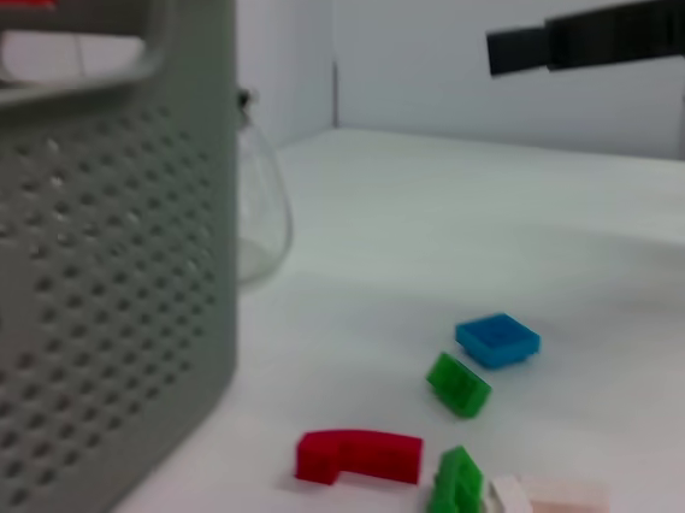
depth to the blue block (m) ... 0.37
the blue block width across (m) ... 0.04
